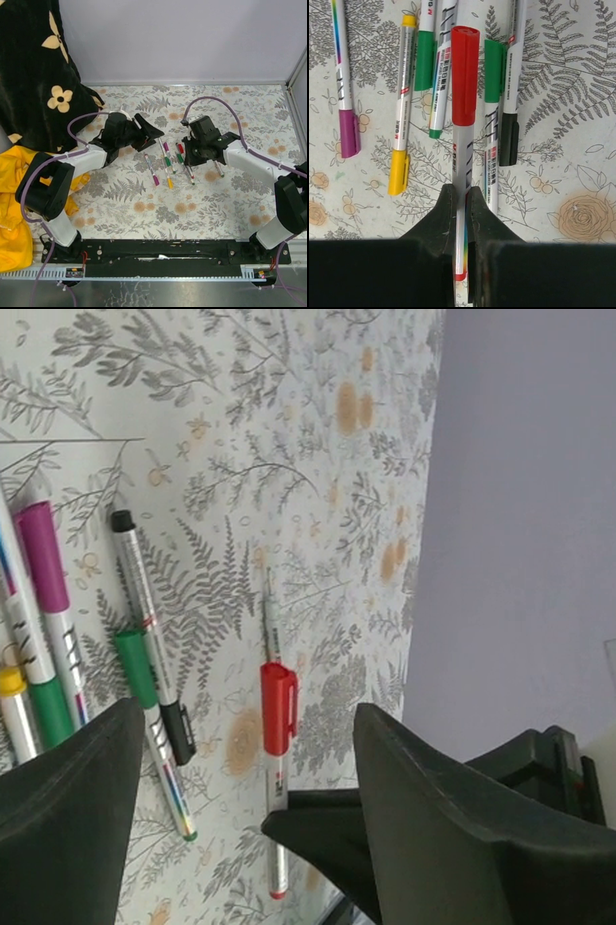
Q: If we only count the gripper's forward direction, how far is the red cap seen at (280, 709) from the fingertips in cm?
A: 4.4 cm
Q: If I wanted my jaws lined up with the red cap seen at (280, 709), how far would I slide sideways in cm?
A: Right: 1.0 cm
